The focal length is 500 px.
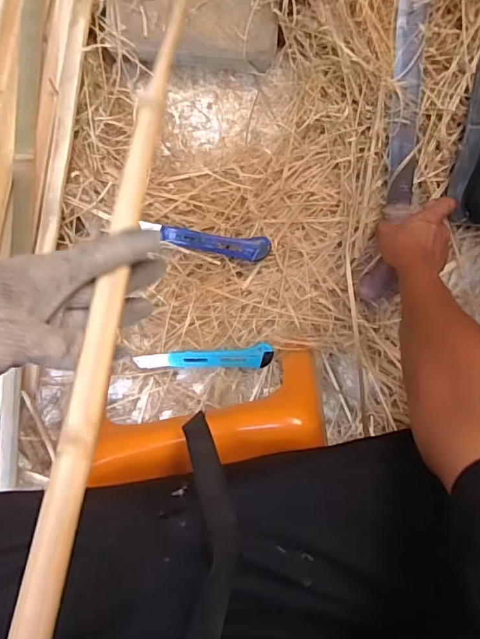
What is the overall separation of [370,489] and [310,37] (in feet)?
1.68

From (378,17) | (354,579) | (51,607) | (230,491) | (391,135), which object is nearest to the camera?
(51,607)

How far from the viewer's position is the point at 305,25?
0.57 metres

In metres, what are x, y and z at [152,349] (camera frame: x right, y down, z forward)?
(-0.122, 0.036, 0.730)

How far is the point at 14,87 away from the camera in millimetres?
603

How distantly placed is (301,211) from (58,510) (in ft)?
1.60

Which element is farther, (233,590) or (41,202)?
(41,202)

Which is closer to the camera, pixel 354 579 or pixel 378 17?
pixel 354 579

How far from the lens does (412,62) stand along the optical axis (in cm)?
55.5

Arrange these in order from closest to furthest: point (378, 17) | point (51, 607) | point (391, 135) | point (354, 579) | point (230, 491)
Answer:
point (51, 607) < point (354, 579) < point (230, 491) < point (378, 17) < point (391, 135)

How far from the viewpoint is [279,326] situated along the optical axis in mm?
702

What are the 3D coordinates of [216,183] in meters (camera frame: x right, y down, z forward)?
(-0.031, -0.184, 0.649)

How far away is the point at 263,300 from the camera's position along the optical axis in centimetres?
69.2

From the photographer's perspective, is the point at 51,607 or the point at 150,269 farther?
the point at 150,269

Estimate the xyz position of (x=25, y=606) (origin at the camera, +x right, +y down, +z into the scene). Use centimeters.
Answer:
(-11.0, 14.5, 28.7)

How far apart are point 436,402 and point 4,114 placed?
59.1 centimetres

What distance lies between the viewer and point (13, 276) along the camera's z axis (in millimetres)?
323

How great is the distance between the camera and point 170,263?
665 mm

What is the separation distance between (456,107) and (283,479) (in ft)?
1.63

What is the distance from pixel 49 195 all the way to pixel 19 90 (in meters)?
0.13

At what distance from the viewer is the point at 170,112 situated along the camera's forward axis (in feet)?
2.13

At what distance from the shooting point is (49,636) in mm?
280
